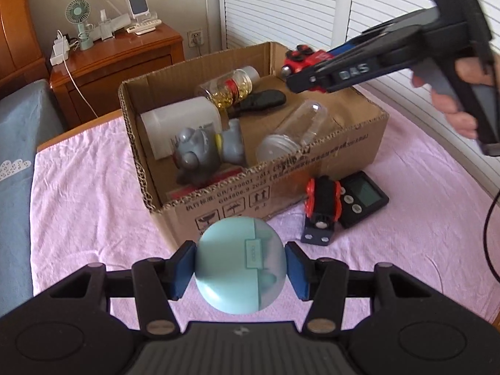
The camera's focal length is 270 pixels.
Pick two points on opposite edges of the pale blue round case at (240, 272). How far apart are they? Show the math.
Actual size ≈ 5.3 cm
Opposite edges: (240, 216), (240, 315)
Size in the image = 315 - 216 = 99 px
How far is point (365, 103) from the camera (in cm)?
27.5
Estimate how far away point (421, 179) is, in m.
0.296
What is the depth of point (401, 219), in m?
0.260
